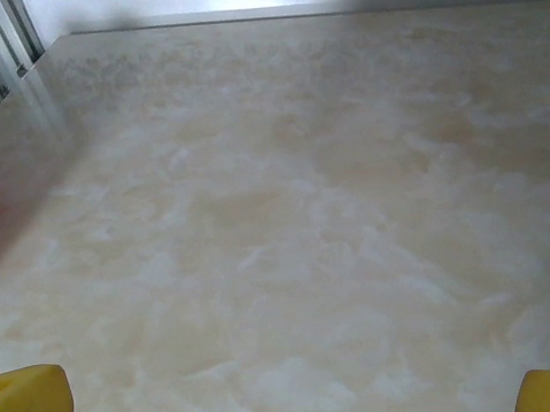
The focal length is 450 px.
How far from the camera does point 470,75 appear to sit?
0.344 meters

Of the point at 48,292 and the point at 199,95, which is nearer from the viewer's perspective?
the point at 48,292

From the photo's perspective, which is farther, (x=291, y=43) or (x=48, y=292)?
(x=291, y=43)

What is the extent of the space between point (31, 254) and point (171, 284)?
0.292 ft

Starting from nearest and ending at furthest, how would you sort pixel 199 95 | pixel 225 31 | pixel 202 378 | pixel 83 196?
pixel 202 378 < pixel 83 196 < pixel 199 95 < pixel 225 31

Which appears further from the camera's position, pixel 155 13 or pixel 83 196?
pixel 155 13

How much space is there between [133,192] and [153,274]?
2.81 inches

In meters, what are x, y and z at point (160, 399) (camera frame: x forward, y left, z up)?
(0.184, 0.048, -0.080)

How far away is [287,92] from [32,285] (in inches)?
8.69

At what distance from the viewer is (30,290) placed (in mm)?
234

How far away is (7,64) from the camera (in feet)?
1.588

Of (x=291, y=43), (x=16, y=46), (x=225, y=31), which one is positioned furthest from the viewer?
(x=16, y=46)

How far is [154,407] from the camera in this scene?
182mm

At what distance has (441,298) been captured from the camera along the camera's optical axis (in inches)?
8.06

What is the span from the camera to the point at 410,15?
43.0 centimetres

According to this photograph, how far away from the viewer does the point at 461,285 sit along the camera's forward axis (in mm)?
209

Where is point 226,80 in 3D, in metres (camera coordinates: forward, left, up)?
(0.375, 0.039, 0.102)

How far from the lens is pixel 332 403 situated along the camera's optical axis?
0.575ft

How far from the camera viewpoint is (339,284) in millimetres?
217

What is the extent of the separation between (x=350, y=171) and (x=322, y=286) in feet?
0.288

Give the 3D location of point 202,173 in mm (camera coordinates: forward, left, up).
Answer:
(290, 46, 20)

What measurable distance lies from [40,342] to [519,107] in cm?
32.3

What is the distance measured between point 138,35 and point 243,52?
0.125m
